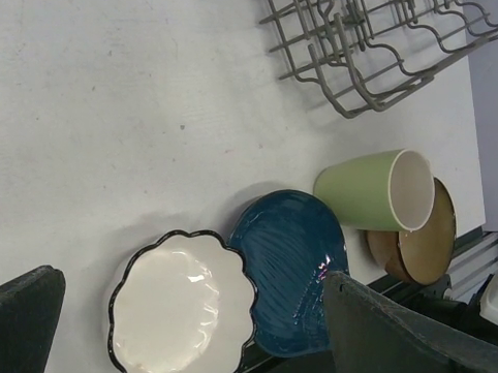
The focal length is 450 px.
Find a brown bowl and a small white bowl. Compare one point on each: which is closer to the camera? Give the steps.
Brown bowl: at (410, 252), depth ≈ 54.0 cm
Small white bowl: at (185, 291), depth ≈ 40.6 cm
Comparison: 40.6 < 54.0
Closer: small white bowl
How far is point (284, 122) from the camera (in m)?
0.476
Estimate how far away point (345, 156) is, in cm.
53.3
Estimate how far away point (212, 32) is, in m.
0.420
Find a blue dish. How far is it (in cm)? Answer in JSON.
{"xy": [286, 237], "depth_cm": 44.1}
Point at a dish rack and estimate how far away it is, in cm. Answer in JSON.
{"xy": [374, 30], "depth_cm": 55.7}
